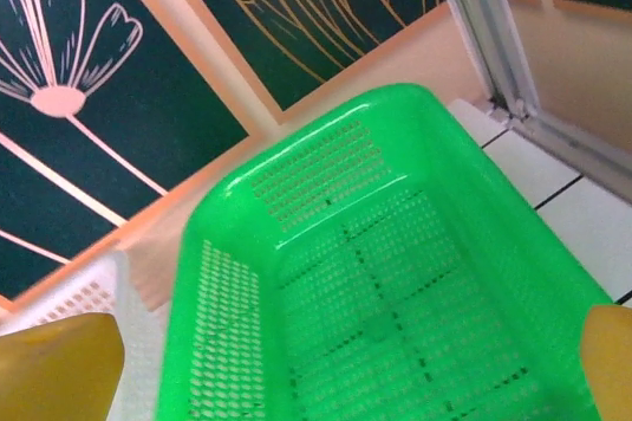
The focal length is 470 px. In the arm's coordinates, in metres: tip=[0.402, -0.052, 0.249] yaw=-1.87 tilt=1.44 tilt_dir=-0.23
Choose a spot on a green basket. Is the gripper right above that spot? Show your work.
Green basket: at (316, 265)
Where the gripper would land: below the picture
Error right in the picture ≈ -0.150 m
Error up in the picture ≈ 0.260 m
Picture right, in the arm's axes = (cos(yaw), sin(yaw)) = (cos(-1.87), sin(-1.87)) = (-0.295, -0.956)
Picture up, in the arm's axes = (-sin(yaw), cos(yaw)) = (0.956, -0.295)
Move = error right · picture right + error up · picture up = -0.150 · (-0.295, -0.956) + 0.260 · (0.956, -0.295) = (0.293, 0.067) m
New position = tip + move = (0.402, -0.052) + (0.293, 0.067) = (0.695, 0.015) m
Distance to move = √(0.293² + 0.067²) = 0.301 m
Lined up (within 0.02 m)? 0.301 ≥ 0.02, so no
